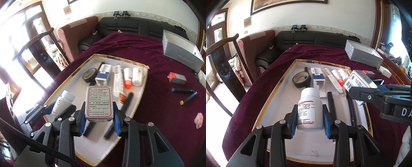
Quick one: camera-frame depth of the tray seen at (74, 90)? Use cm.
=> About 27.3 centimetres
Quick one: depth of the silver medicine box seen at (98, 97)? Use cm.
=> About 10.0 centimetres
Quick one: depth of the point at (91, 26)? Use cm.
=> About 127.3 centimetres
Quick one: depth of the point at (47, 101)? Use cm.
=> About 22.0 centimetres
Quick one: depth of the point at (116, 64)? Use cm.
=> About 29.8 centimetres
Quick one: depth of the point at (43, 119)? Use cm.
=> About 21.5 centimetres
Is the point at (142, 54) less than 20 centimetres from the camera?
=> No
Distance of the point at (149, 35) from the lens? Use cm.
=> About 91.7 centimetres
